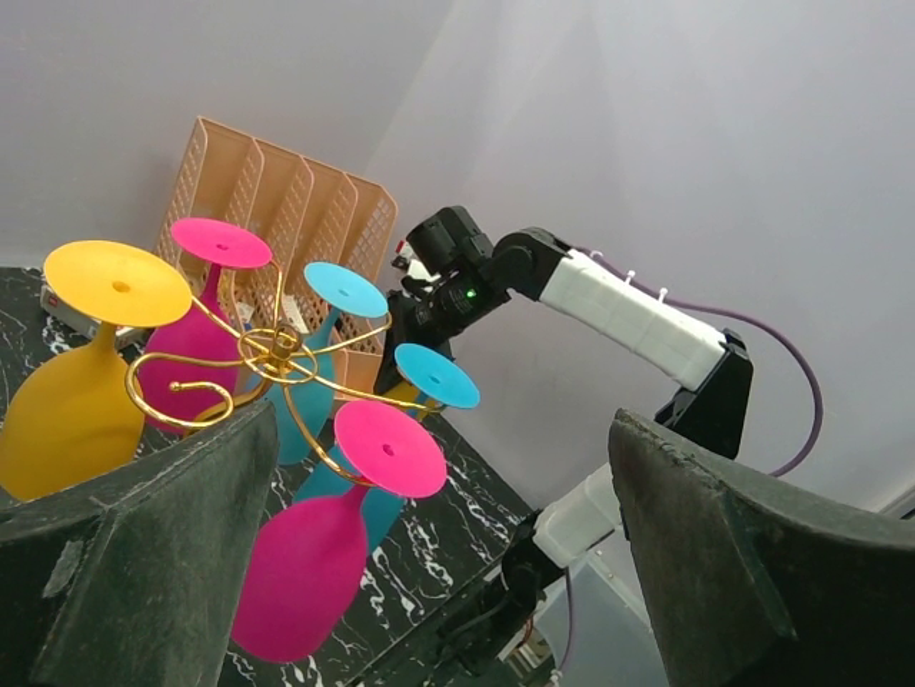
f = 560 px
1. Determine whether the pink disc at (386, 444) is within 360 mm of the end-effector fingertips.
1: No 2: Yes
2
